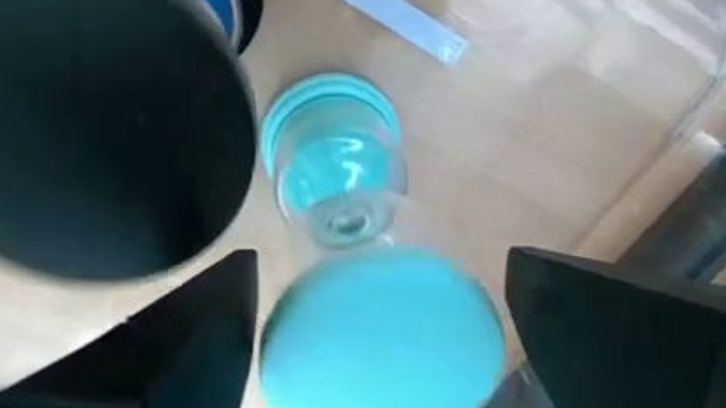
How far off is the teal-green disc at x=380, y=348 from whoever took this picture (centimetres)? about 9.7 cm
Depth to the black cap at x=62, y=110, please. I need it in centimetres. about 6.7 cm
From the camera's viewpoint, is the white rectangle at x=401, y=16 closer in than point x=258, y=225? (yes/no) yes
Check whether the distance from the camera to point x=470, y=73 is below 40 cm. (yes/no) yes
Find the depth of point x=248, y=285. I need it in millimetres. about 96 mm
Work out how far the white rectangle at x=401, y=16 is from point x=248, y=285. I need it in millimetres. about 107 mm
